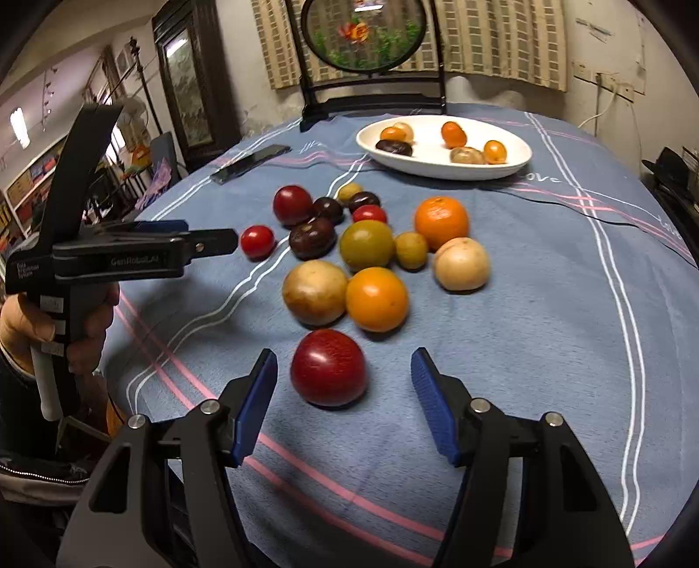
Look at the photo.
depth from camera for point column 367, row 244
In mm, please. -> ~181 mm.
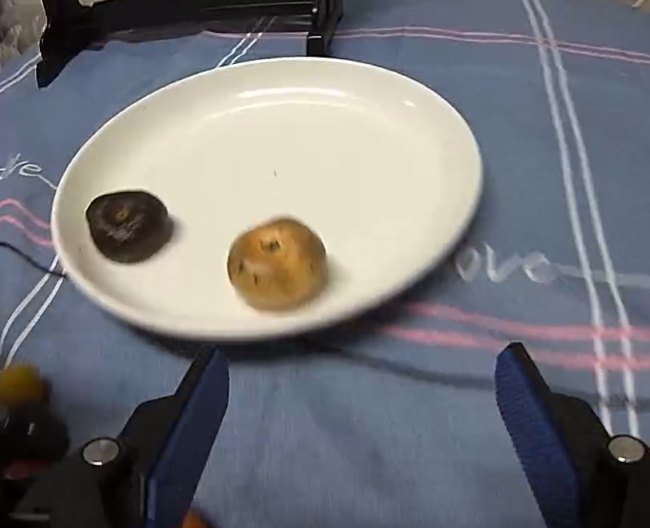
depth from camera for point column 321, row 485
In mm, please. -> ~178 mm.
